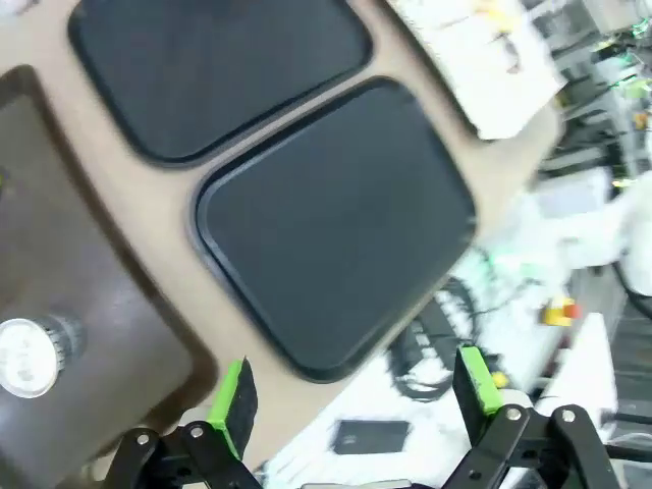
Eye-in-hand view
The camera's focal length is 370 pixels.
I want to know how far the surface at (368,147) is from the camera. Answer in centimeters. 43.4 cm
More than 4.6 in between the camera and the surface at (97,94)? Yes
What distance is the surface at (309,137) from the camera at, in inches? 15.7 in
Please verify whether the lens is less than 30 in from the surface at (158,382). Yes
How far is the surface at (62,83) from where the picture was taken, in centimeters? 27.1 cm
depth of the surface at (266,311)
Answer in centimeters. 36.8 cm
